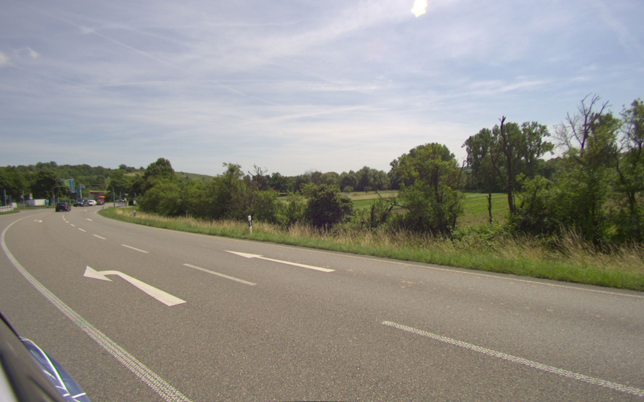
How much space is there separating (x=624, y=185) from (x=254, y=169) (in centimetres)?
2613

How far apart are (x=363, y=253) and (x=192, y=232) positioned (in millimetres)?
11931

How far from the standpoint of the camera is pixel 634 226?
10767 millimetres

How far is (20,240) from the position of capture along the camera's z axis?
596 inches

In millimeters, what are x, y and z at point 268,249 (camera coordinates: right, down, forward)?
(-1629, 1609, 11234)

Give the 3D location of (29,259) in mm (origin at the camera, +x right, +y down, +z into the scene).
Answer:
(-8211, 1643, 9564)

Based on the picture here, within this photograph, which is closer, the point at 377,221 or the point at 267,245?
the point at 267,245

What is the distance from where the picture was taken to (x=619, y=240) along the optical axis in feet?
36.8

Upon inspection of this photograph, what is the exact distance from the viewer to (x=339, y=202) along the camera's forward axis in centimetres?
1983

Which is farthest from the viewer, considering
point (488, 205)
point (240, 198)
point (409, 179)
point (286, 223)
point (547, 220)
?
point (240, 198)

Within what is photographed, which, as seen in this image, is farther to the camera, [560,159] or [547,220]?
[547,220]

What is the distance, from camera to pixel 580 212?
12.1m

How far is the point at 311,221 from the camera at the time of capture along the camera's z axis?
20.8 meters

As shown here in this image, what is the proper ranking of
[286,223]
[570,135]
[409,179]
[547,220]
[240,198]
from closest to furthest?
[547,220]
[570,135]
[409,179]
[286,223]
[240,198]

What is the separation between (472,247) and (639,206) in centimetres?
577

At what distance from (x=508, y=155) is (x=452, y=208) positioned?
136 inches

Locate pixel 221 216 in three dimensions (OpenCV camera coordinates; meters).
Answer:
(-9.11, 1.55, 31.92)

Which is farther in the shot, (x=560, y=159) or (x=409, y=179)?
(x=409, y=179)

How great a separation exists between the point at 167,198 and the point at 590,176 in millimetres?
41214

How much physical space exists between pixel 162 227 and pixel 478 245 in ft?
61.1

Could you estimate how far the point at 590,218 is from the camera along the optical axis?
11.9m

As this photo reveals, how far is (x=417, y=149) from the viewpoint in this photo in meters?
15.4

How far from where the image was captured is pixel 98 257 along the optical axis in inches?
382
